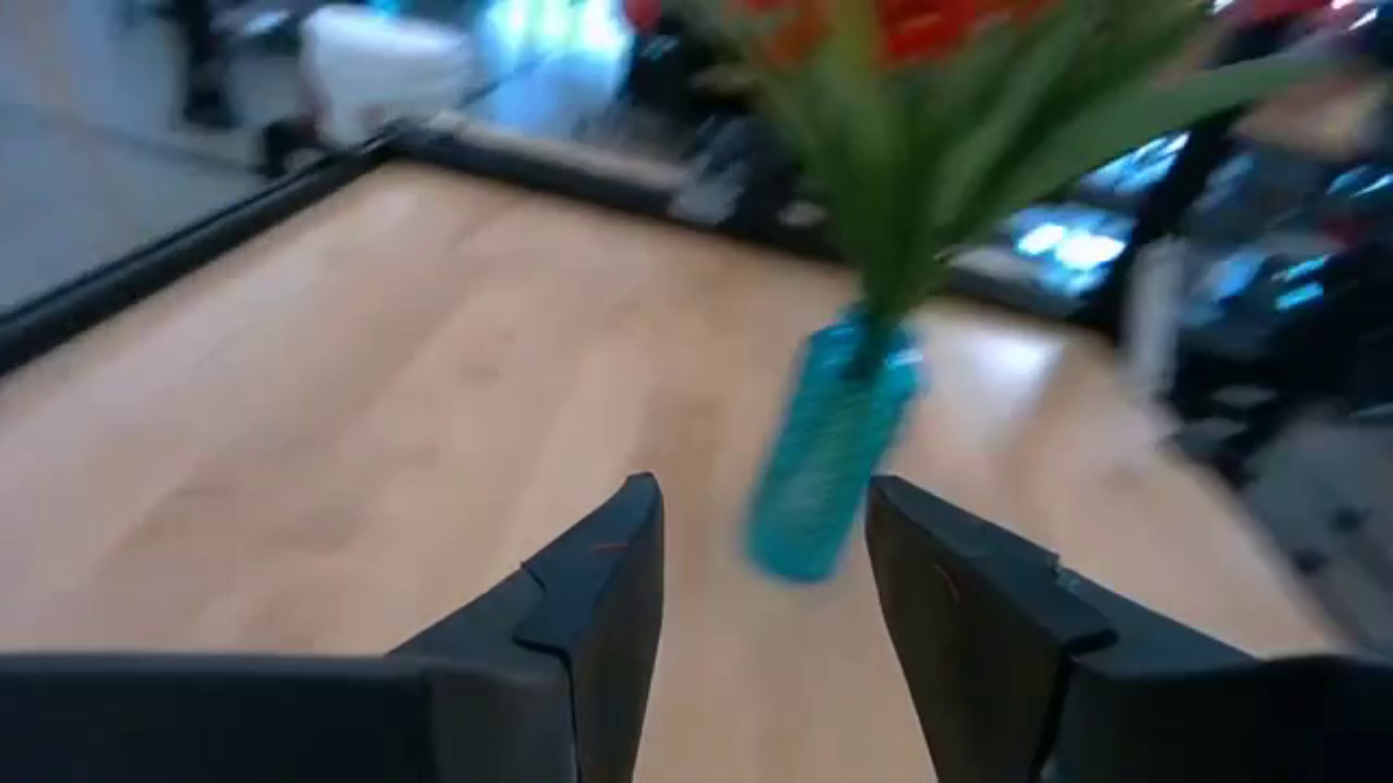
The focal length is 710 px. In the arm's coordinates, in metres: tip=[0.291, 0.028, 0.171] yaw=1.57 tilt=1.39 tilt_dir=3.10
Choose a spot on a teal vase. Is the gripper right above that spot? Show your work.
Teal vase: at (828, 470)
Going straight down, the gripper lands: below the picture
Error right in the picture: about 0.070 m
Error up in the picture: about 0.173 m
Picture right, in the arm's axes = (cos(yaw), sin(yaw)) = (cos(1.57), sin(1.57)) = (0.001, 1.000)
Picture up, in the arm's axes = (-sin(yaw), cos(yaw)) = (-1.000, 0.001)
Move = error right * picture right + error up * picture up = 0.070 * (0.001, 1.000) + 0.173 * (-1.000, 0.001) = (-0.173, 0.070) m
New position = tip + move = (0.291, 0.028) + (-0.173, 0.070) = (0.118, 0.098) m
Length of the move = sqrt((-0.173)^2 + 0.070^2) = 0.187 m
Lined up (within 0.02 m)? 0.187 >= 0.02, so no
